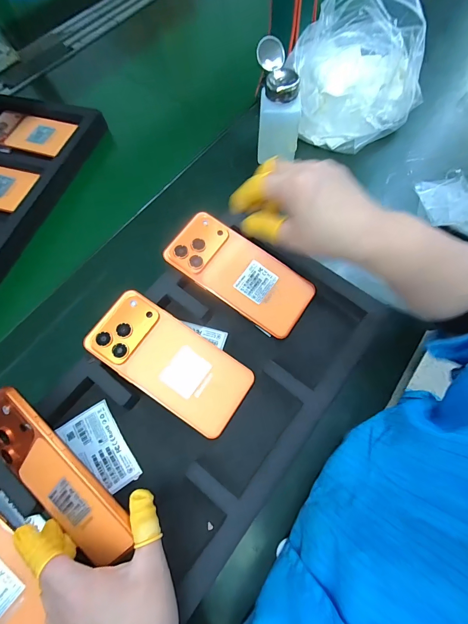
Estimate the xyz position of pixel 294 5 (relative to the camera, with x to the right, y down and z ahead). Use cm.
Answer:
(7.8, -39.4, 39.7)

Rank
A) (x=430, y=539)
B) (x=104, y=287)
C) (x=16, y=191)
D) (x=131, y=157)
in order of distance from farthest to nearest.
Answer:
(x=131, y=157) > (x=16, y=191) > (x=104, y=287) > (x=430, y=539)

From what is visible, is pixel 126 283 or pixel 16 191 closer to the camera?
pixel 126 283

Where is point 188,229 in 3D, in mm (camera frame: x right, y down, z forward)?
(-51, -93, 349)

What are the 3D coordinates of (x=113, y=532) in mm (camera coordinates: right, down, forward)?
(-92, 169, 236)

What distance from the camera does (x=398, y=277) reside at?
0.737 ft

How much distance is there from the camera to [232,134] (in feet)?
1.47

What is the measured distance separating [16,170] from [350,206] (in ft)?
1.63

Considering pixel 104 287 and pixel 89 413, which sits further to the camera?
pixel 104 287

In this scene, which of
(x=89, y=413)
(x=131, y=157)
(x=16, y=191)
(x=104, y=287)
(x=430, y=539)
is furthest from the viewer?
(x=131, y=157)

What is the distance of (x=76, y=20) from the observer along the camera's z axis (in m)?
0.66

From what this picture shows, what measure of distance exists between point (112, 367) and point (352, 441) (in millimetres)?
227

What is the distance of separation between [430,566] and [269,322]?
0.726ft

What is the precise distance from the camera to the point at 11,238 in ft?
1.32

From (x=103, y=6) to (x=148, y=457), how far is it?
0.89 meters

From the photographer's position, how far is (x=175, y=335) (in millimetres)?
317

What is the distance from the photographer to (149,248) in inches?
16.25

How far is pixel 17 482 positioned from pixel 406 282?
36.8cm

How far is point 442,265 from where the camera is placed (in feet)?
0.70

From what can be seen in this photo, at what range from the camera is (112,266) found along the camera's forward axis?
0.39 m

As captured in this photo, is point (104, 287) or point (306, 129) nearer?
point (104, 287)

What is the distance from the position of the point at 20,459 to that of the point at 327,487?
0.26 m

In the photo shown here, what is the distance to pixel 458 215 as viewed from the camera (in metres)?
0.40
